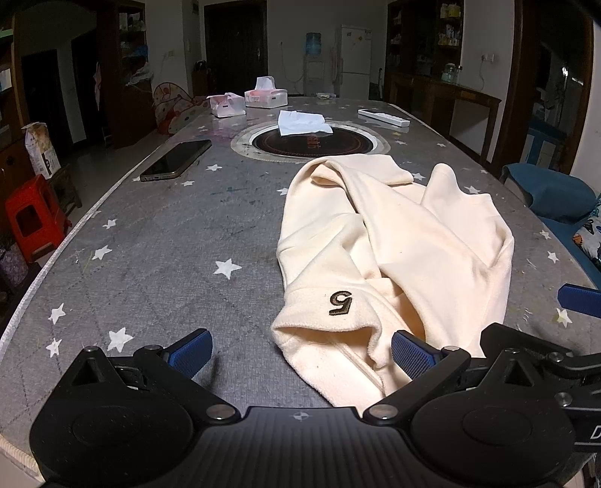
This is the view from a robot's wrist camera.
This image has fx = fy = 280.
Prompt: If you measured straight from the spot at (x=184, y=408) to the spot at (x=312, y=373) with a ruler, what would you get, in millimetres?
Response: 107 millimetres

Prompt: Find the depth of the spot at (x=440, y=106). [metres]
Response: 2.49 metres

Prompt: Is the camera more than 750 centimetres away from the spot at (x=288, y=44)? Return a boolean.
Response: false

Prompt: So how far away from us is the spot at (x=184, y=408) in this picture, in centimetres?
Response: 6 centimetres

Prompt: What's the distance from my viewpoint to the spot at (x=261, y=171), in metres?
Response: 0.39 metres

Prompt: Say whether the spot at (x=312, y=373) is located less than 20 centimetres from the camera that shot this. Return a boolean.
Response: true

